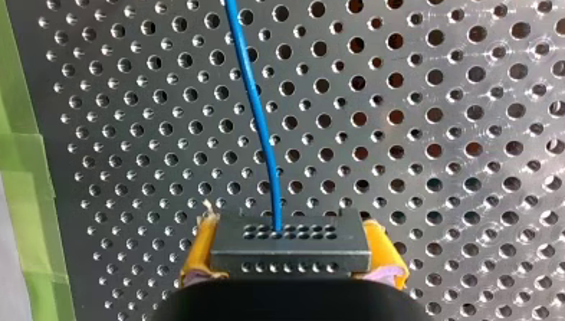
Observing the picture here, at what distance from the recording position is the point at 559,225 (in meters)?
0.238

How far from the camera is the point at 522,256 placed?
24.7 centimetres

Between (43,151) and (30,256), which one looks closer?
(43,151)

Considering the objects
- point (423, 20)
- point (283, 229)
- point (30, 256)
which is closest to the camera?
point (283, 229)

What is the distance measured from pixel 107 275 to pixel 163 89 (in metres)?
0.147

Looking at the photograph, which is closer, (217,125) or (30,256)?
(217,125)

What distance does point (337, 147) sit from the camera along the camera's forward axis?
253 millimetres

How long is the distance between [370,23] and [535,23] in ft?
0.262

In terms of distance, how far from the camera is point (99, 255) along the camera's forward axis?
0.317m

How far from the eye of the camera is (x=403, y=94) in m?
0.237

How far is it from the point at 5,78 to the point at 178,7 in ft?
0.439

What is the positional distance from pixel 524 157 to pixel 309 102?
0.120m

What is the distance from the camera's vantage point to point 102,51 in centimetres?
26.9

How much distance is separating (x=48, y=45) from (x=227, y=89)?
0.390ft

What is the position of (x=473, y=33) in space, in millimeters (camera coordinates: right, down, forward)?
(98, -65, 225)

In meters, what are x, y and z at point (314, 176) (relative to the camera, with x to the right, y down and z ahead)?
(0.019, 0.010, 0.261)

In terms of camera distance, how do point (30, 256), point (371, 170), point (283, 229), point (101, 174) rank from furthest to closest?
point (30, 256) → point (101, 174) → point (371, 170) → point (283, 229)

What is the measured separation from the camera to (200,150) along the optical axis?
0.272 meters

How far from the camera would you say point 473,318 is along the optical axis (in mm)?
264

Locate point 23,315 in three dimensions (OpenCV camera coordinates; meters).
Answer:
(-0.209, 0.126, 0.348)

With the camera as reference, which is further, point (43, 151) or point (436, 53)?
point (43, 151)

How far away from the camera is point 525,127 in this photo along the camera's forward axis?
0.750 ft

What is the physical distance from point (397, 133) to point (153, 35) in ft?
0.503
